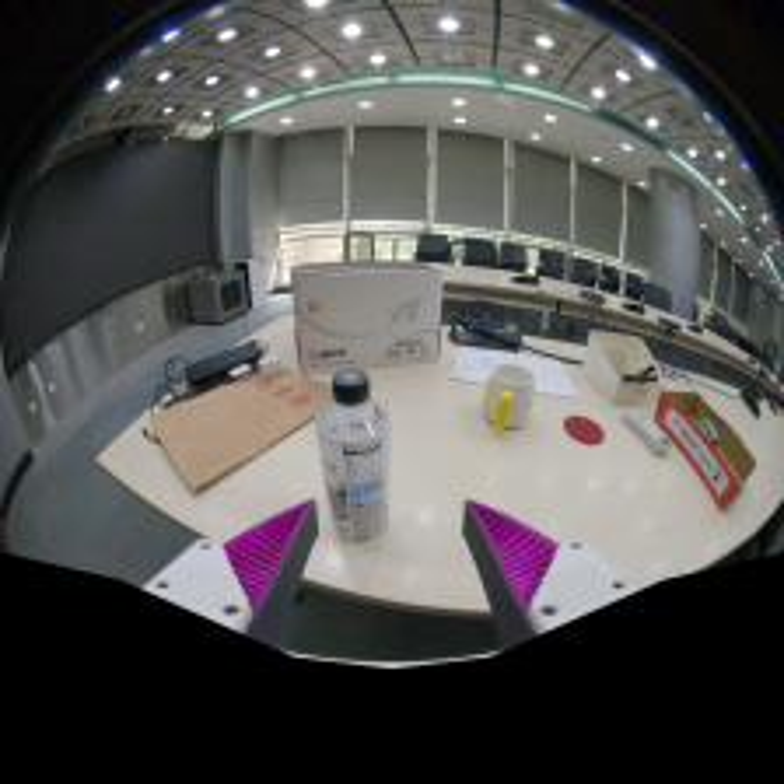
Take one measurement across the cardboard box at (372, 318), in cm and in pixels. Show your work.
Real size ≈ 30.9 cm
Edge pixels: (295, 318), (439, 318)
Apparent size = 439 - 295 = 144 px
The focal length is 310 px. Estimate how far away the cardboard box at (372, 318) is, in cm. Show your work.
Depth = focal length × real size / apparent size = 310 × 30.9 / 144 = 66.5 cm
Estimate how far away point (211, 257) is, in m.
3.682
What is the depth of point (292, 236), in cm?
481.0
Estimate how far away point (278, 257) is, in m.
4.868
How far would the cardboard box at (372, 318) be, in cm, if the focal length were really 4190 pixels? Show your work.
Depth = focal length × real size / apparent size = 4190 × 30.9 / 144 = 899.1 cm
